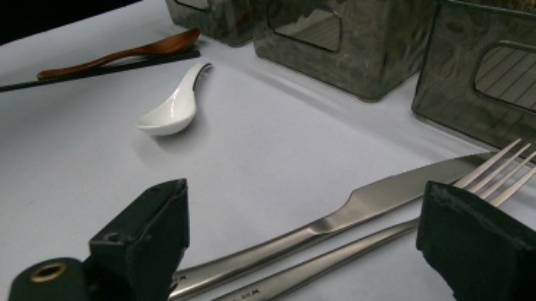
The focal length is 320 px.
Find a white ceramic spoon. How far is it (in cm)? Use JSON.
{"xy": [168, 119], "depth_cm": 25.0}
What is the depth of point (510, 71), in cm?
20.2
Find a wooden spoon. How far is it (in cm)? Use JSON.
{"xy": [176, 44], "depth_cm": 34.6}
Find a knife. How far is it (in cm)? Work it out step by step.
Position in the image: (388, 193)
Endpoints: (176, 287), (474, 154)
Apparent size = √((474 - 176)² + (287 - 154)²) = 326 px
Physical size ≈ 18.0 cm
Distance from the camera = focal length × physical size / apparent size = 320 × 18.0 / 326 = 17.7 cm
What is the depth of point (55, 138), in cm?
26.8
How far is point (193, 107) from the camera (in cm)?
24.6
